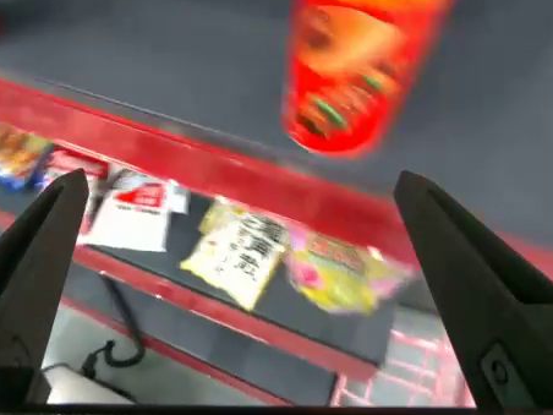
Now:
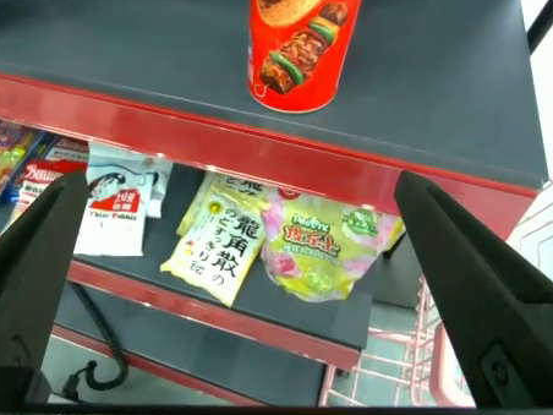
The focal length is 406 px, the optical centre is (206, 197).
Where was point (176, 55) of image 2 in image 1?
[205, 74]
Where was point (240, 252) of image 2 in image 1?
[262, 255]
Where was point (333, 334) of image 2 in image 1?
[349, 347]
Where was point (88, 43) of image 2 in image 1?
[112, 54]
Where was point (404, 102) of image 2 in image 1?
[456, 148]
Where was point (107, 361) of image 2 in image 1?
[125, 341]
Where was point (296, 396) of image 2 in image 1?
[309, 393]
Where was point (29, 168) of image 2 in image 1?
[55, 154]
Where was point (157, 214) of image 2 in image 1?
[181, 210]
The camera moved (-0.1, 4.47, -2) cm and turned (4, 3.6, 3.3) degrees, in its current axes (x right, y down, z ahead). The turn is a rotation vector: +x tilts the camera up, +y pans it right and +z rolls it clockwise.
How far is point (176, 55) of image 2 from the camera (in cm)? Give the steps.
Match in image 1: (205, 74)
Lens distortion: small
With the camera's turn undone = (205, 74) rotated by (-4, -3.6, -3.3) degrees = (174, 105)
Shift in y = 105 - 55 = 50 px
Pixels from centre = 105 - 197 = -92 px
Depth = (focal length * move down - pixels from centre * move ahead) / shift = (406 * 4.47 - (-92) * (-2)) / 50 = (1814.82 - 184) / 50 = 1630.82 / 50 = 32.6 cm
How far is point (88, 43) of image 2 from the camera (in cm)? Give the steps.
Match in image 1: (112, 54)
Lens distortion: small
With the camera's turn undone = (112, 54) rotated by (-4, -3.6, -3.3) degrees = (80, 89)
Shift in y = 89 - 43 = 46 px
Pixels from centre = 89 - 197 = -108 px
Depth = (focal length * move down - pixels from centre * move ahead) / shift = (406 * 4.47 - (-108) * (-2)) / 46 = (1814.82 - 216) / 46 = 1598.82 / 46 = 34.8 cm
